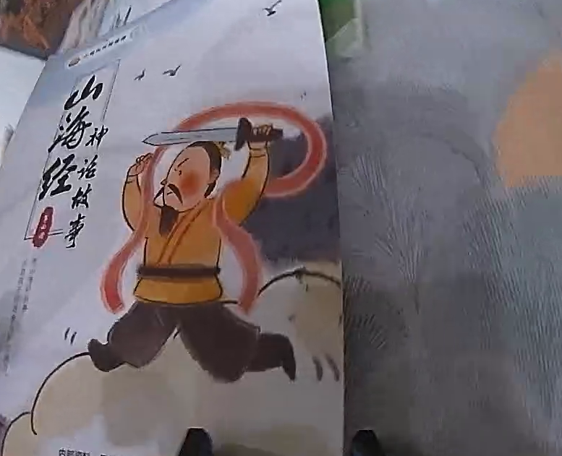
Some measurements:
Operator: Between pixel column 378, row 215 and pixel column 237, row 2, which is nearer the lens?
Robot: Pixel column 378, row 215
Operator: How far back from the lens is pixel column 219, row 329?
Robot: Roughly 12.5 centimeters
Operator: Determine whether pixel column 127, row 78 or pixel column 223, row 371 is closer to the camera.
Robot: Pixel column 223, row 371
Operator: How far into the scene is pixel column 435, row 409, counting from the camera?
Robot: Roughly 10.2 centimeters
